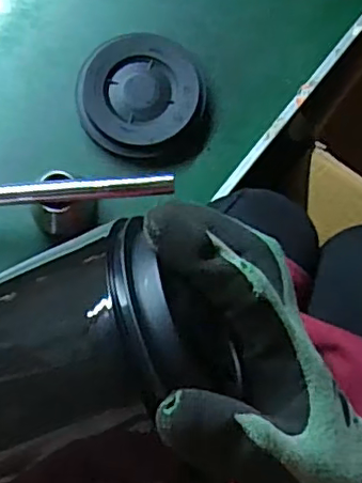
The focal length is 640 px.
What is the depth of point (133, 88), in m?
0.58
